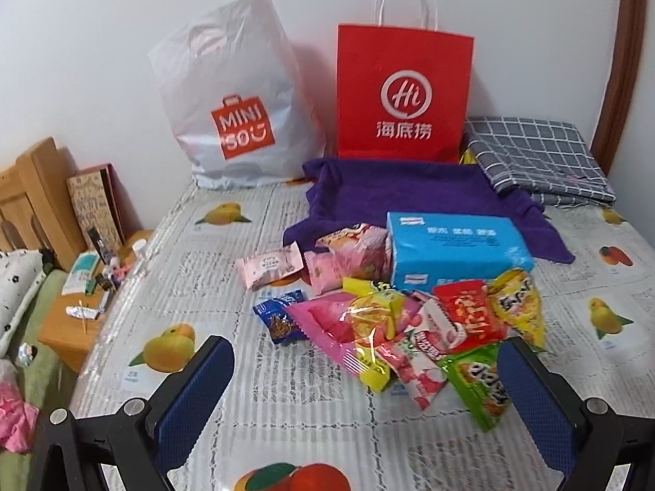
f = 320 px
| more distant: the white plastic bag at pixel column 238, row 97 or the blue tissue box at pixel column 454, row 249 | white plastic bag |
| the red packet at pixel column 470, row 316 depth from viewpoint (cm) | 25 |
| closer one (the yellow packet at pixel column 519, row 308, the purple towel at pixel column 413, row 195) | yellow packet |
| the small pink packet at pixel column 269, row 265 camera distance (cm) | 33 |
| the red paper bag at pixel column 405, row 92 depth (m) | 0.47 |
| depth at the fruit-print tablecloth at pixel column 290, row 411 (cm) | 22 |
